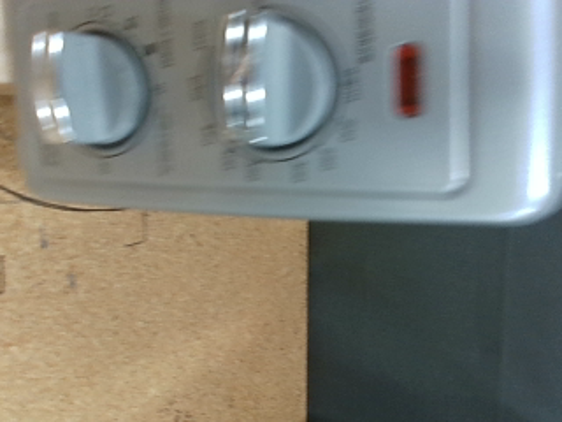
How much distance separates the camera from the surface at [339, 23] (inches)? 5.8 inches
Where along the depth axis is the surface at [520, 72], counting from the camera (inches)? 5.4 inches
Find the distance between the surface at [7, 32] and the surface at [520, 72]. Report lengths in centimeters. 17.3 centimeters
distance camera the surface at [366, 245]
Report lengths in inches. 20.6 inches
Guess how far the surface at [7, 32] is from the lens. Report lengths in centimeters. 19.5 centimeters
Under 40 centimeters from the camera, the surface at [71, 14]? yes
